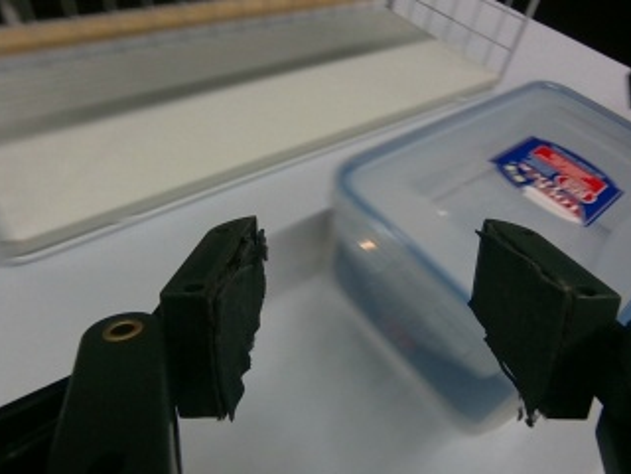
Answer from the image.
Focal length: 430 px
How long would a straight line from point (450, 435) to point (162, 399) be? I need it in centimeters. 15.9 cm
closest to cam between point (56, 119) and point (369, 40)? point (56, 119)
distance camera point (369, 168)
I need it in centimeters. 18.6 cm
I want the depth gap: how far behind point (162, 399) is point (239, 419)? I need it in centimeters. 11.9 cm
